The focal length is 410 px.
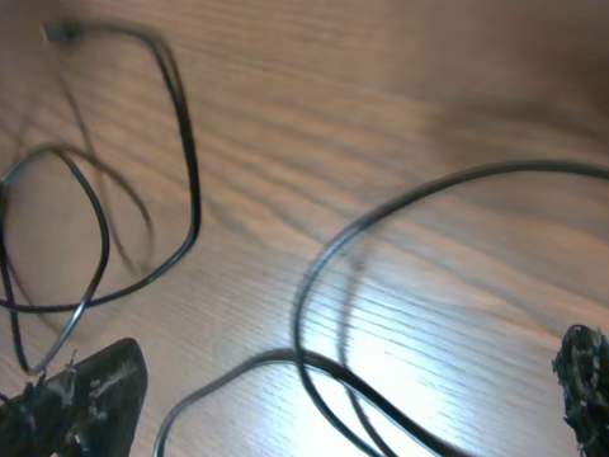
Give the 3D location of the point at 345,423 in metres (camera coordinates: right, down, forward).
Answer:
(0.022, 0.102, 0.215)

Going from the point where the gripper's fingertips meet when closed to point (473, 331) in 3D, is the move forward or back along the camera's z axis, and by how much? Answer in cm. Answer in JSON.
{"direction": "forward", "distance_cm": 8.9}

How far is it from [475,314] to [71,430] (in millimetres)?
160

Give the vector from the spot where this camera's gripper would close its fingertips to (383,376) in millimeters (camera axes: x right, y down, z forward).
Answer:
(32, 40, 109)

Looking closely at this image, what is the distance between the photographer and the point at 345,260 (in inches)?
8.26

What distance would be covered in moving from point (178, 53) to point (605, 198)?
0.779ft

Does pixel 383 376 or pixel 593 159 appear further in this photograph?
pixel 383 376

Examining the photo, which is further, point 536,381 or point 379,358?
point 379,358

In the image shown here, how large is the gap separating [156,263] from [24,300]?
137mm

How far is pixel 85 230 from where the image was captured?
0.294 m

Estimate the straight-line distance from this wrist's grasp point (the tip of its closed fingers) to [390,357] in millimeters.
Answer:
117

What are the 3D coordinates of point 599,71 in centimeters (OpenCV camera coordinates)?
(12.0, -6.4, 15.6)

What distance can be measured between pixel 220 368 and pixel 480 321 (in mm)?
152

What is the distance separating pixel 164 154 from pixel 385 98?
140 millimetres

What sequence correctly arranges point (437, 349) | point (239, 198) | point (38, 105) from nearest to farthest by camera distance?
point (437, 349)
point (239, 198)
point (38, 105)

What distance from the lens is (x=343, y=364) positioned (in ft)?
0.700

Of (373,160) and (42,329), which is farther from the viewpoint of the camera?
(42,329)

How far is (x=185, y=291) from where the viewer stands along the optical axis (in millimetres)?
258

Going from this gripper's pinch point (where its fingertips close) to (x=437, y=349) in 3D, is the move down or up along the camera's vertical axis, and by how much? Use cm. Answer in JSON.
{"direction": "down", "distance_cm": 2.3}

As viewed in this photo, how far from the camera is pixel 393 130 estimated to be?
195mm

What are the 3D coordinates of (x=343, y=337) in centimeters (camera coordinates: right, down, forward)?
(2.0, 5.6, 21.3)

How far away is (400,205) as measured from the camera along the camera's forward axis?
0.196 metres

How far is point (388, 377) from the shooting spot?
7.98 inches

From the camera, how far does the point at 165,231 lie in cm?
26.2

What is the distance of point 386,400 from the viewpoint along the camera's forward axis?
0.204m

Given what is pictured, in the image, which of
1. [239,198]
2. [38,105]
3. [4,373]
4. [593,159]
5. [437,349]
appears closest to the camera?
[593,159]

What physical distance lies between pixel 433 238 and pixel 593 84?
91mm
